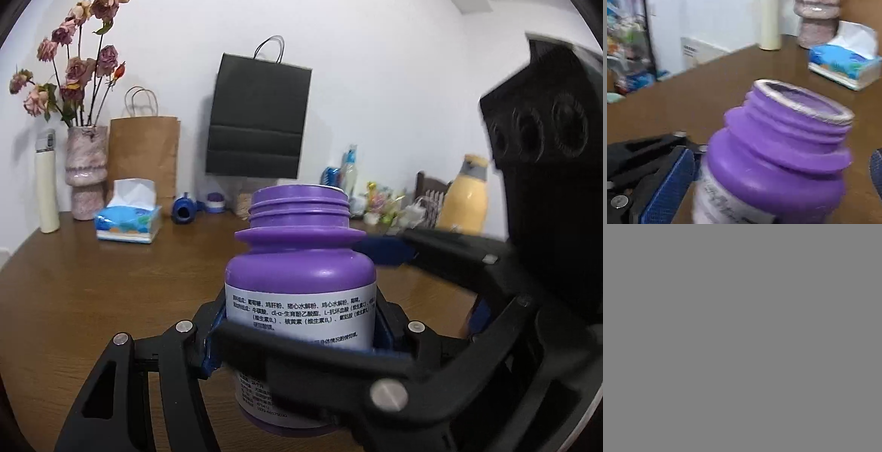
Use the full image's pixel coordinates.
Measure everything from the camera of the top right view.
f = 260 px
* **depth reading for point [672, 122]:** 16.5 inches
* **closer one (point [636, 52], point [751, 38]):** Point [751, 38]
* **far object point [794, 118] vs point [824, 36]:** Point [824, 36]
* **Distance (point [751, 38], point [862, 38]):** 22.6 inches
* **d(point [824, 36], point [672, 122]):** 18.4 inches
* **lens-to-point [862, 38] distance:** 18.5 inches
* **viewer distance to point [685, 125]:** 16.2 inches
